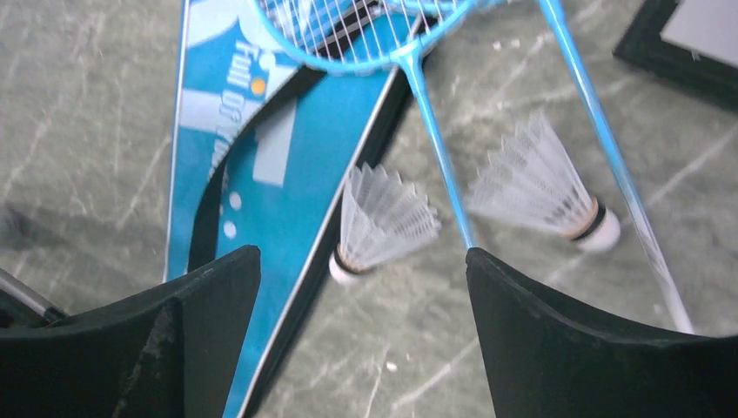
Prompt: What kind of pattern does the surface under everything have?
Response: It is grey with lighter, marble-like veins and streaks.

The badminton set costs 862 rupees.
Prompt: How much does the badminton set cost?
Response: 862 rupees

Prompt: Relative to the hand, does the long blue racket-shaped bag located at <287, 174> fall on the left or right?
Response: left

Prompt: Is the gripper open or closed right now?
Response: The gripper is open.

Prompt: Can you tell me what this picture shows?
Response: Two dark gripper fingers reach over a grey marbled surface holding blue badminton rackets, white shuttlecocks and a blue bag with black trim.

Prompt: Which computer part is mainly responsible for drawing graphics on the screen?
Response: The graphics card, or GPU

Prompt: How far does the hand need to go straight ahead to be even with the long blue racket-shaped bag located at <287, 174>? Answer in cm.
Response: 11.0cm

